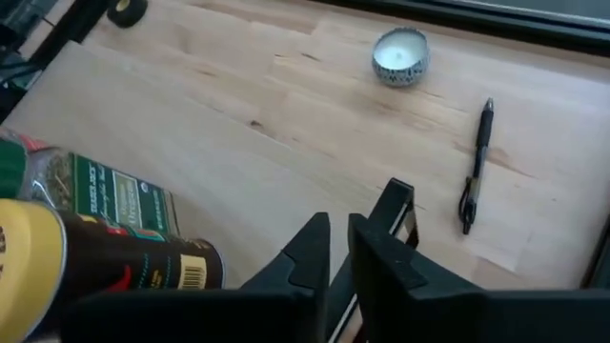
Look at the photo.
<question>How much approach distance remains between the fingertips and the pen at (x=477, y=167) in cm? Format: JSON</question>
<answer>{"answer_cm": 18.8}</answer>
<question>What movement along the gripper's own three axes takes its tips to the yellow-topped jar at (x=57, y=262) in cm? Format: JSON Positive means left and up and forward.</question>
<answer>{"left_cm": 9.3, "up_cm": -0.7, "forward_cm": -1.3}</answer>
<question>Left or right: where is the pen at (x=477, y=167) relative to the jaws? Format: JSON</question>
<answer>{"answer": "right"}</answer>
